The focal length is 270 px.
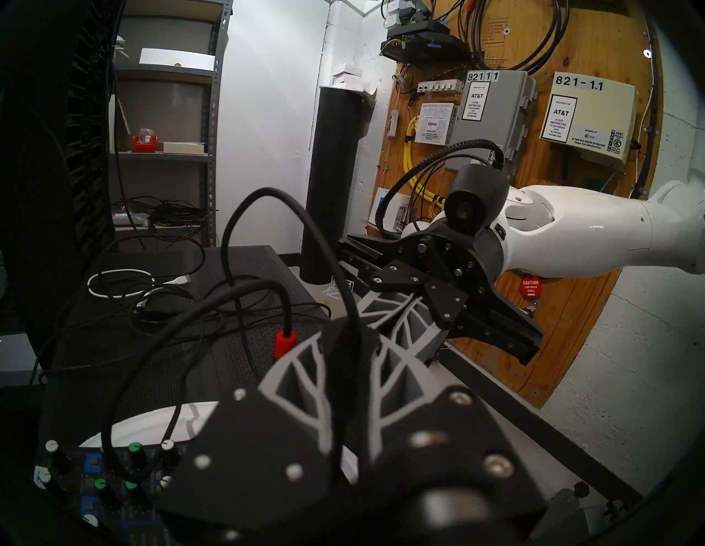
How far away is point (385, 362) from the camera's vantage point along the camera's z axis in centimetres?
9.7

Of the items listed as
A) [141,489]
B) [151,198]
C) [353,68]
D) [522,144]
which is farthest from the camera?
[353,68]

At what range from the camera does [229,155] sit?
1.504m

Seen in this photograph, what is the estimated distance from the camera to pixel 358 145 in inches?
65.94

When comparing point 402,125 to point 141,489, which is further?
point 402,125

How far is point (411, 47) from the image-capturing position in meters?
0.951

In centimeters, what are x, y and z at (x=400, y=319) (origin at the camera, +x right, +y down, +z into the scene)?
(2.9, 2.7, 15.1)

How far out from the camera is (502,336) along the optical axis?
0.153 metres

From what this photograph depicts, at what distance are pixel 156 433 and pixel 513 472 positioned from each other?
0.230 m

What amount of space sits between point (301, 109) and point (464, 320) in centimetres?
184.0

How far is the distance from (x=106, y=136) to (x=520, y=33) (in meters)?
1.339

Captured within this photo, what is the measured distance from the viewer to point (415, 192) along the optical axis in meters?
1.291

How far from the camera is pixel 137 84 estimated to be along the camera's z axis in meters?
1.069

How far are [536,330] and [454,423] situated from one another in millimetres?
117

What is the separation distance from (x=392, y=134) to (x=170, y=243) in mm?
1301

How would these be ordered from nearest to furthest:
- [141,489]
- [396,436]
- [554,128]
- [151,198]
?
[396,436], [141,489], [554,128], [151,198]

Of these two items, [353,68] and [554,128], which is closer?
[554,128]

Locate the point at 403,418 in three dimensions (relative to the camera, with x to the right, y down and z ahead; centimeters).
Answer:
(1.4, 4.0, 7.0)

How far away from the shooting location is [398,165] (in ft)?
4.508

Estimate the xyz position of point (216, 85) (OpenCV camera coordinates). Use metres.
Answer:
(-0.622, -0.857, 1.098)

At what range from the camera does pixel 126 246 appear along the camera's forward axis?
3.818 feet

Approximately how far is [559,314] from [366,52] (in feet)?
5.768
